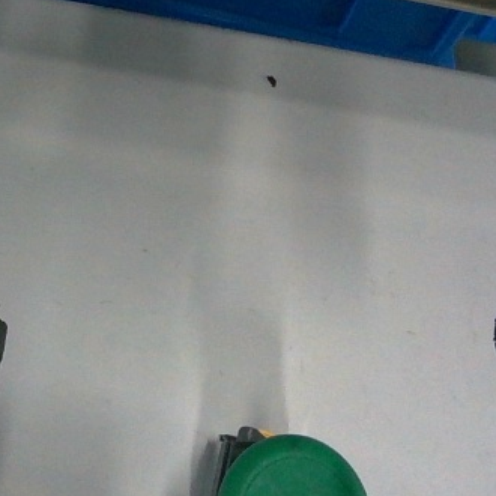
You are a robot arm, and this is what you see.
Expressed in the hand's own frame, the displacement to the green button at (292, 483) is 0.01m to the right, 0.06m down and 0.01m forward.
